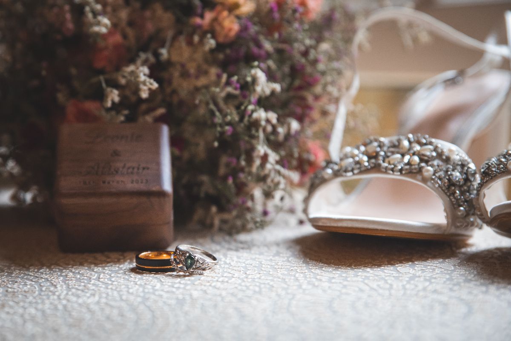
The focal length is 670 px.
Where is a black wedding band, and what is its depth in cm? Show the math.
Position in the image: (155, 261)
Opposite edges: (135, 261), (173, 262)
Apparent span = sqrt((173 - 135)^2 + (262 - 261)^2) = 38 px
Physical span ≈ 1.8 cm
Distance from the camera = focal length * physical span / apparent span = 670 * 1.8 / 38 = 31.7 cm
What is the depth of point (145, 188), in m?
0.333
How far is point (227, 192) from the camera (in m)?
0.383
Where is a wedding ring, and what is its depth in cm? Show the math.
Position in the image: (193, 258)
Opposite edges: (173, 255), (217, 263)
Apparent span = sqrt((217 - 173)^2 + (263 - 255)^2) = 45 px
Physical span ≈ 2.1 cm
Distance from the camera = focal length * physical span / apparent span = 670 * 2.1 / 45 = 31.3 cm
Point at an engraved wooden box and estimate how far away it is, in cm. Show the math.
Position in the image: (114, 187)
Opposite edges: (113, 250), (115, 124)
Apparent span = sqrt((115 - 113)^2 + (250 - 124)^2) = 126 px
Physical span ≈ 6.3 cm
Distance from the camera = focal length * physical span / apparent span = 670 * 6.3 / 126 = 33.5 cm
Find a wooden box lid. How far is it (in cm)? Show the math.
Position in the image: (113, 159)
Opposite edges: (57, 161), (169, 157)
Apparent span = sqrt((169 - 57)^2 + (161 - 157)^2) = 112 px
Physical span ≈ 5.8 cm
Distance from the camera = focal length * physical span / apparent span = 670 * 5.8 / 112 = 34.7 cm
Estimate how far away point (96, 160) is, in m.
0.345
